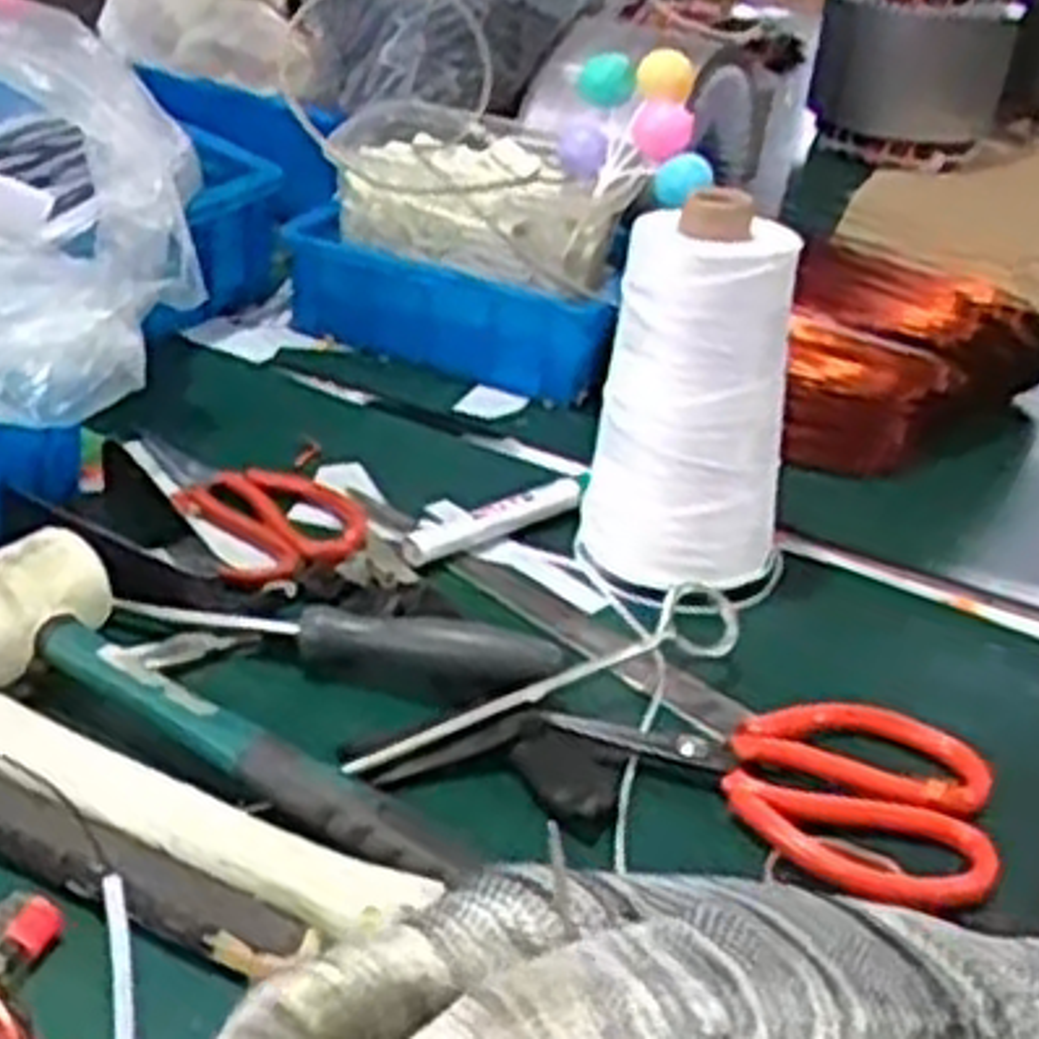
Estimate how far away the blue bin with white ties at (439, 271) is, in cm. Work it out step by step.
Endpoints: (282, 231), (613, 328)
Actual size ≈ 19.8 cm
Size in the image = √((613 − 282)² + (328 − 231)²) = 345 px
Focal length ≈ 1540 px
Distance from the camera = focal length × actual size / size in the image = 1540 × 19.8 / 345 = 88.4 cm
